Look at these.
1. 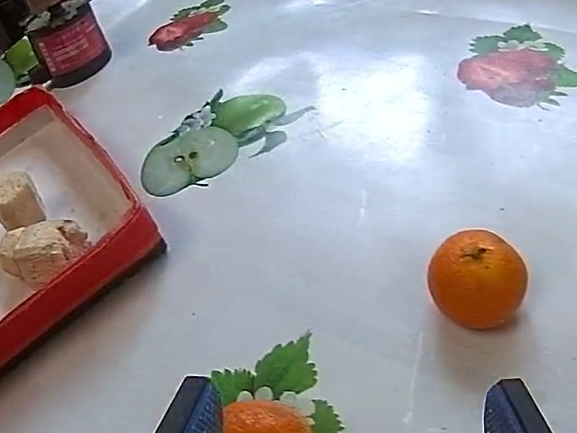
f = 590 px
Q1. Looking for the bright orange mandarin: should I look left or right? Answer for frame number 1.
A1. right

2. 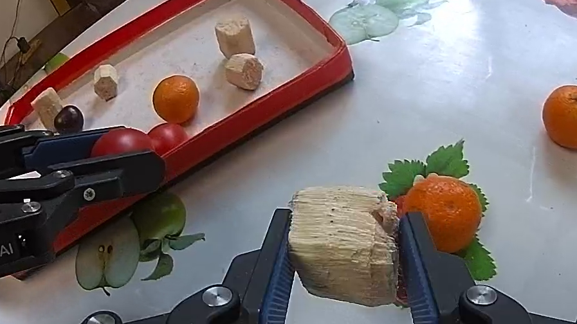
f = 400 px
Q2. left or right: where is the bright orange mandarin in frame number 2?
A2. right

